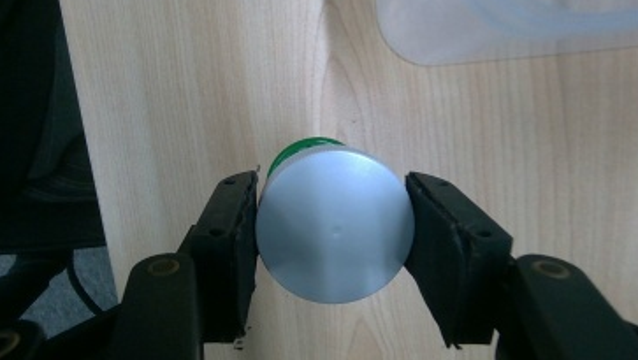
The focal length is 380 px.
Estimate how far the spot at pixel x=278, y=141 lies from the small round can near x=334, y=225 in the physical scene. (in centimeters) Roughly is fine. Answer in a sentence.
Measured point to point, the small round can near x=334, y=225 and the spot at pixel x=278, y=141 are 12 centimeters apart.

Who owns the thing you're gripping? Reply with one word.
Unknown

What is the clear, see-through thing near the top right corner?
A plastic container

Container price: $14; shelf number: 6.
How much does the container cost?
It costs $14.

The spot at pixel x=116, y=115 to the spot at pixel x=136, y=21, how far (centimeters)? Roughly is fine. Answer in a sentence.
The distance from the spot at pixel x=116, y=115 to the spot at pixel x=136, y=21 is 5 centimeters.

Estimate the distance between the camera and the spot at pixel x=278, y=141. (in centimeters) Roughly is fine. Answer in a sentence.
Seen from the camera, the spot at pixel x=278, y=141 lies at a depth of 20 centimeters.

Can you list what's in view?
I can see a round silver-topped container with a bit of green on its side, black gripper fingers, a light wooden table, part of a clear plastic container, and a dark area with grey floor to the left.

